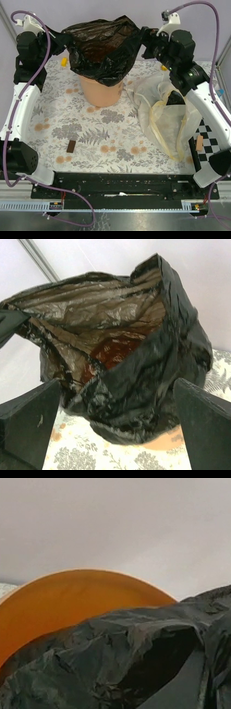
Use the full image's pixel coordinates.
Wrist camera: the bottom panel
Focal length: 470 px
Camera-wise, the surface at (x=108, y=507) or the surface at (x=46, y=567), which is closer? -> The surface at (x=108, y=507), by the look of it.
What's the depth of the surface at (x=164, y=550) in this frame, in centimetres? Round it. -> I'd say 63 cm.
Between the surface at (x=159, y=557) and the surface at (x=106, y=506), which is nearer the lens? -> The surface at (x=106, y=506) is the nearer one.
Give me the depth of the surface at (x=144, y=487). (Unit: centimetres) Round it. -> That's 52 cm.
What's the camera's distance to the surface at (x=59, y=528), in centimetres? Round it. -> Approximately 57 cm.
